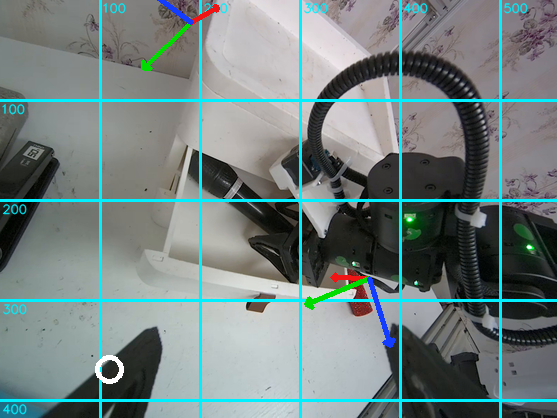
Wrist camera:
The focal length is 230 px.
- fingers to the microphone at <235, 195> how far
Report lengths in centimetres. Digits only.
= 22.3
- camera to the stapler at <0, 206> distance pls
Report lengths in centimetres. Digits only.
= 23.4
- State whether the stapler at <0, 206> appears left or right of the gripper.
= left
